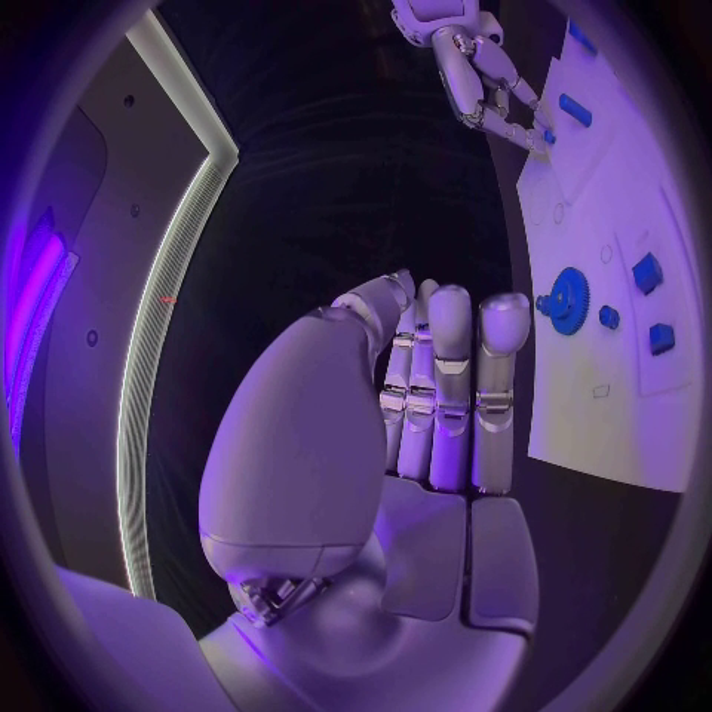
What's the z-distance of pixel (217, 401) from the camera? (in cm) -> Estimated at 80.2 centimeters.
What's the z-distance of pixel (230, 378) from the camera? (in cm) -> Estimated at 79.7 centimeters.
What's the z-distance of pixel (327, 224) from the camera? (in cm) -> Estimated at 76.9 centimeters.
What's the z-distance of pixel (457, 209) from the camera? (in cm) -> Estimated at 61.0 centimeters.
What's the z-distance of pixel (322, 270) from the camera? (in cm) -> Estimated at 73.8 centimeters.
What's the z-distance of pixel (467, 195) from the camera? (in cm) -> Estimated at 60.4 centimeters.
